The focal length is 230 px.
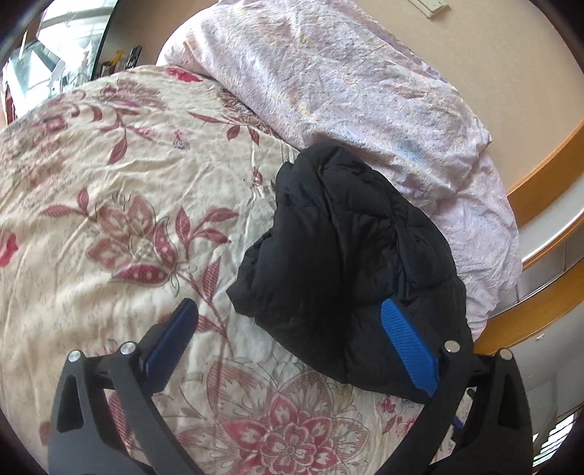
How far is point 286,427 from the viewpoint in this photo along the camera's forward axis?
13.7 cm

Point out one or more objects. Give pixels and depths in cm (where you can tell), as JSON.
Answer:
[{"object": "crumpled pink duvet", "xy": [365, 95], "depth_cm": 30.7}, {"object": "black puffy jacket", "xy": [347, 263]}, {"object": "floral bedsheet", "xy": [109, 204], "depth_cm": 13.3}]

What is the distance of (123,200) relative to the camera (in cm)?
14.3

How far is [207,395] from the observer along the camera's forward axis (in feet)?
0.395

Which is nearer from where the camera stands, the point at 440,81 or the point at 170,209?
the point at 170,209

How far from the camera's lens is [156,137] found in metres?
0.190

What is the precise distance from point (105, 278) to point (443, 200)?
1.825 ft

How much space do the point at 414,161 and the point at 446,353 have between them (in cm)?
37.3

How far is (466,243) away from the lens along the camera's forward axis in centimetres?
41.8

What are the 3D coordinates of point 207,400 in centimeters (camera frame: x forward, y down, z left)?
(11.8, 11.0, 5.7)

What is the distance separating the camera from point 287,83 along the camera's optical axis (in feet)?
0.942

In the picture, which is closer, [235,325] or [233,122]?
[235,325]

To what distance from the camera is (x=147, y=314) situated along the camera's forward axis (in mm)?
120

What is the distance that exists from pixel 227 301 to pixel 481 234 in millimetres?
575

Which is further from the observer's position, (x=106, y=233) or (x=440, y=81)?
(x=440, y=81)

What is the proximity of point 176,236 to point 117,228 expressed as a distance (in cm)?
4.9

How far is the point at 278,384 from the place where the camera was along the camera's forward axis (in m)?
0.153

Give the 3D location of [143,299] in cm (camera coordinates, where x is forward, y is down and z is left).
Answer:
(12.3, 4.0, 9.7)
